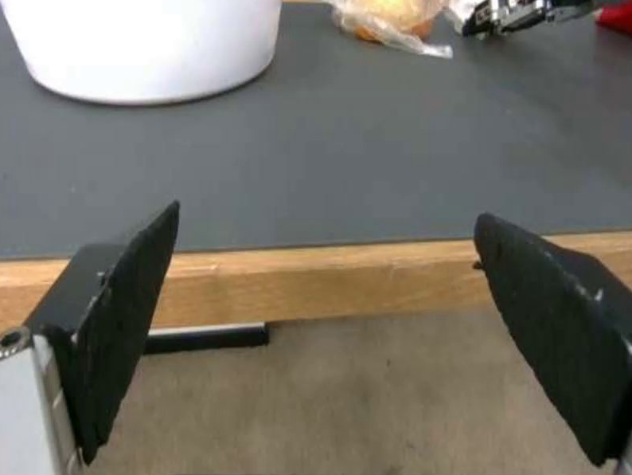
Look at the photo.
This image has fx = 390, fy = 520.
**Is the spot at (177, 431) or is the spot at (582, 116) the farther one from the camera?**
the spot at (177, 431)

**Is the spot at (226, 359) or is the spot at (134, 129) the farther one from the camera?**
the spot at (226, 359)

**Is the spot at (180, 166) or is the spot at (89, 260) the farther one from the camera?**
the spot at (180, 166)

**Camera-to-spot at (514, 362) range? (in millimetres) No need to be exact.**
~1175 mm

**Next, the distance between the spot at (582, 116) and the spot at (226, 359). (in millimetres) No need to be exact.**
~998 mm

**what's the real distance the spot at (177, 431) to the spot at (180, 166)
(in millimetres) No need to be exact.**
~894 mm

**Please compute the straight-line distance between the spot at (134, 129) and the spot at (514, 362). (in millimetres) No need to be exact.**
~1224 mm

